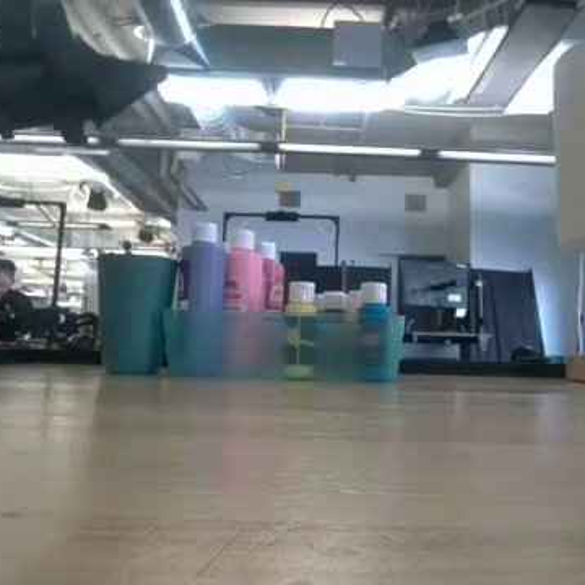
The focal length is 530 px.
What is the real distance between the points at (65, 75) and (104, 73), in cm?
9.0
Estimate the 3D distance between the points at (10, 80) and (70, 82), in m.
0.077
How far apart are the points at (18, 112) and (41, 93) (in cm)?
2.4
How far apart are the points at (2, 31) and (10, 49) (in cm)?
1.7
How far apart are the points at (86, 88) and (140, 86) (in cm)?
8.4
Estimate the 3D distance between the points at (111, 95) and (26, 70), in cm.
6.2
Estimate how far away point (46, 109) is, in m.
0.428
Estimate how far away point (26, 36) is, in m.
0.413
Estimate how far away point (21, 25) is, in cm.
41.6
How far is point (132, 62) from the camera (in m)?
0.460
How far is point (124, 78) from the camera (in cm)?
45.5
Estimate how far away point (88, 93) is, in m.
0.396
